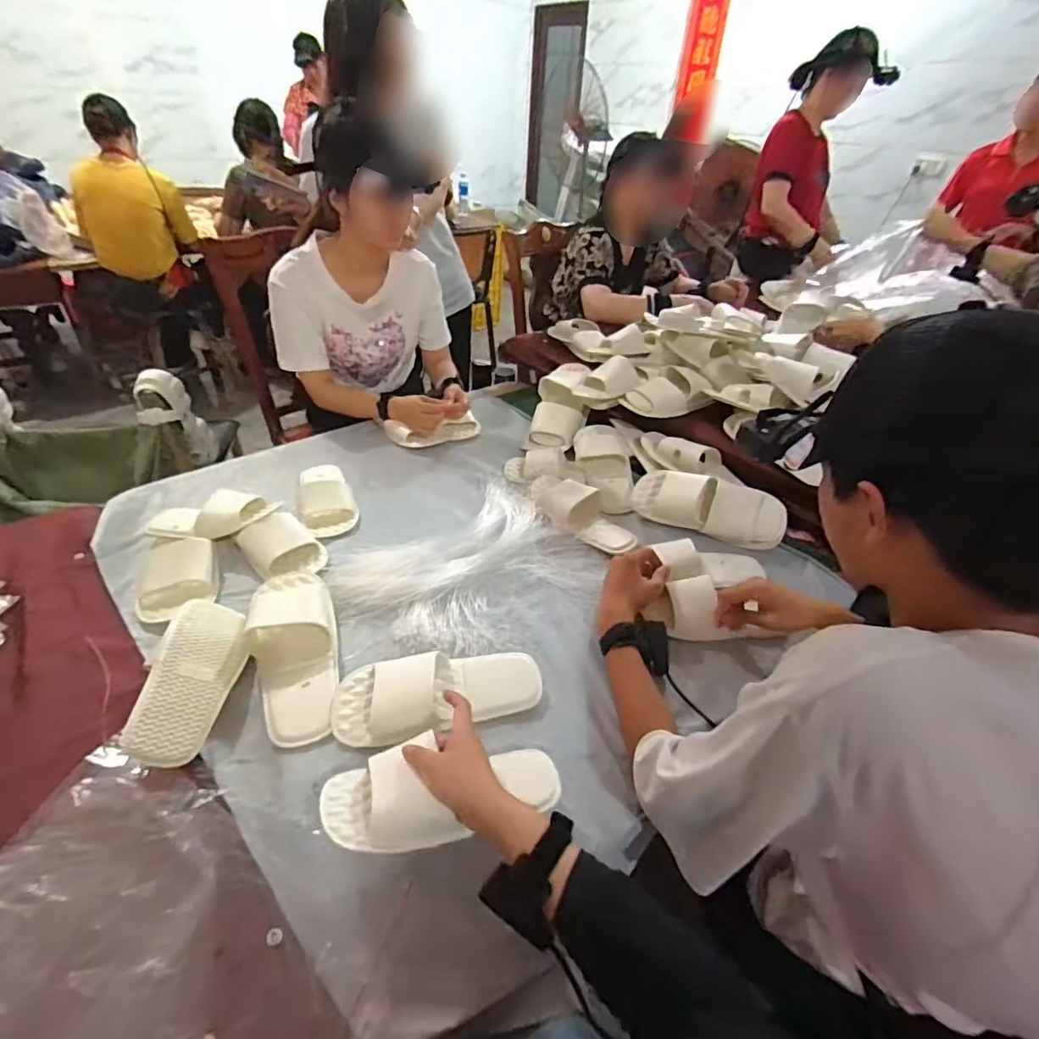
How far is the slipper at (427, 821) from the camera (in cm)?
53.0
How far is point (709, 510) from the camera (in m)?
0.892
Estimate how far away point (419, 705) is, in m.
0.622
